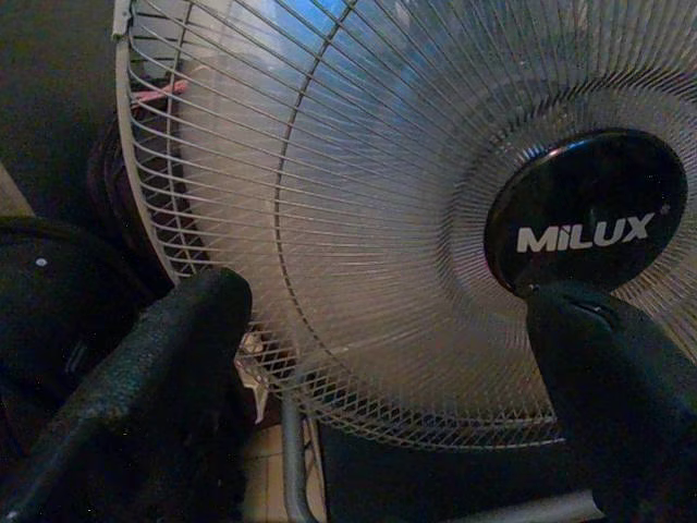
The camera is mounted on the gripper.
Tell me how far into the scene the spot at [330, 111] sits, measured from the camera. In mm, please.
roughly 171 mm
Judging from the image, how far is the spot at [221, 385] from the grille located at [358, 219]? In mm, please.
roughly 125 mm
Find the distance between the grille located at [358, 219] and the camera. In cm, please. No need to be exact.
roughly 20 cm
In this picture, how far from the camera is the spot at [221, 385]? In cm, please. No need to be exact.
roughly 9 cm
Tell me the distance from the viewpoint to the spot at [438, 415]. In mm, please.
roughly 293 mm
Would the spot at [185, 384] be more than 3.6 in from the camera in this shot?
no
